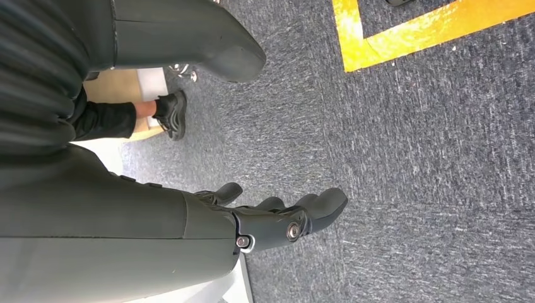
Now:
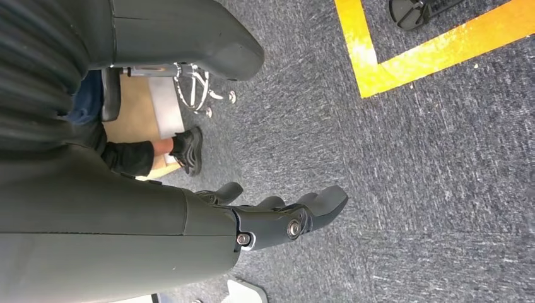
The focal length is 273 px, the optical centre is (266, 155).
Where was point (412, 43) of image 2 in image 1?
[397, 20]
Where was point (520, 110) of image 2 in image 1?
[487, 94]
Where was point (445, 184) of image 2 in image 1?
[414, 160]
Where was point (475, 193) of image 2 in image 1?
[439, 169]
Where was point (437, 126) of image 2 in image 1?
[412, 104]
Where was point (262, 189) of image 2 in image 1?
[244, 157]
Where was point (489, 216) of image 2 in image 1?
[449, 190]
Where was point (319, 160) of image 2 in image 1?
[301, 131]
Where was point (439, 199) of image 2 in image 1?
[407, 173]
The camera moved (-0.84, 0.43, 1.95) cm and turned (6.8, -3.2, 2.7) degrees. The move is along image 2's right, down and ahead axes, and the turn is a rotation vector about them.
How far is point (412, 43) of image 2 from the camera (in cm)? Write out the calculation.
Same point in image 1: (397, 20)
Lens distortion: small
Without the rotation = (397, 20) rotated by (-6.8, 3.2, -2.7) degrees = (403, 49)
Shift in x = 403 − 412 = -9 px, too small to triangulate
Estimated depth ≈ 59.2 cm
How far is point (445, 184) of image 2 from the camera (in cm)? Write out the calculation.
Same point in image 1: (414, 160)
Lens distortion: small
Without the rotation = (414, 160) rotated by (-6.8, 3.2, -2.7) degrees = (437, 186)
Shift in x = 437 − 445 = -8 px, too small to triangulate
Estimated depth ≈ 59.4 cm
